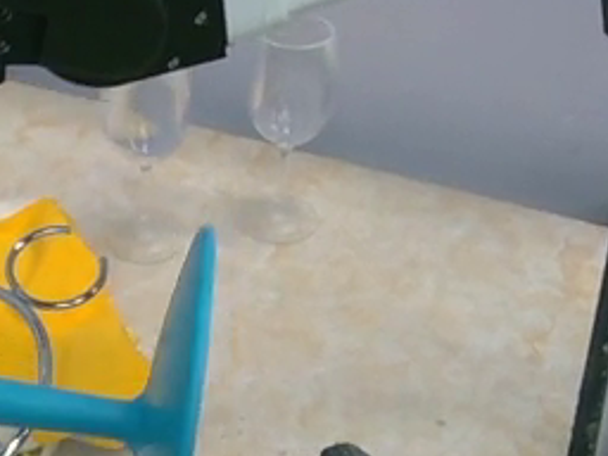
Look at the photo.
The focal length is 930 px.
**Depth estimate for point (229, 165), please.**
Approximately 892 millimeters

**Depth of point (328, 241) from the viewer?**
Approximately 816 millimeters

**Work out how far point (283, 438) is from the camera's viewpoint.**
Approximately 640 millimeters

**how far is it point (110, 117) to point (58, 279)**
Approximately 133 millimeters

